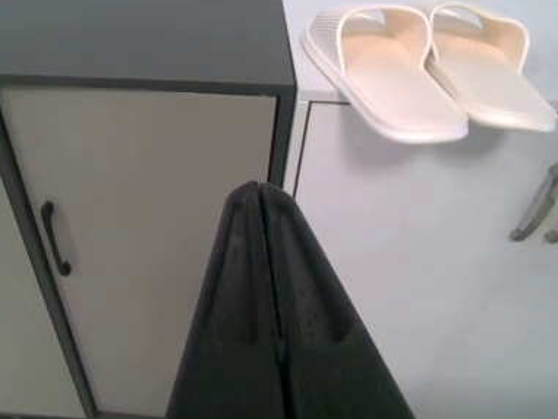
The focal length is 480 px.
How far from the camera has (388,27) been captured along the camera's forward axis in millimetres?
388

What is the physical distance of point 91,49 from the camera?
14.15 inches

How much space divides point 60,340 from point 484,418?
616mm

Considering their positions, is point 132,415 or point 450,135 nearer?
point 450,135

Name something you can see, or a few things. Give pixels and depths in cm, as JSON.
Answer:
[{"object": "white slippers", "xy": [431, 68], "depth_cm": 35.9}]

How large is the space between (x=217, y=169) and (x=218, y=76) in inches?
3.05

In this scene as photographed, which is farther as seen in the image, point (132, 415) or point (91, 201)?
point (132, 415)

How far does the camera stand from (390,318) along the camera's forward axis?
54.3 centimetres

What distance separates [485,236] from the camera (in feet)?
1.501

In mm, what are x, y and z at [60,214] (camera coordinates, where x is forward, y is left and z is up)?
(416, 199, -5)

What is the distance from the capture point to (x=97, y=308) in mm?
515

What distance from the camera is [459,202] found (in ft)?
1.396

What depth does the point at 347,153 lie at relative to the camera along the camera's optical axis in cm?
38.0

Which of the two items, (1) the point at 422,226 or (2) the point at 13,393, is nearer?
(1) the point at 422,226

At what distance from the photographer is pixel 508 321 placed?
559mm

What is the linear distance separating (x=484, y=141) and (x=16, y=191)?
38.1 cm

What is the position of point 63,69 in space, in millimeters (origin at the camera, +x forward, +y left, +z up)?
(333, 157, 102)

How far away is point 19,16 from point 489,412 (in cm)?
77.9
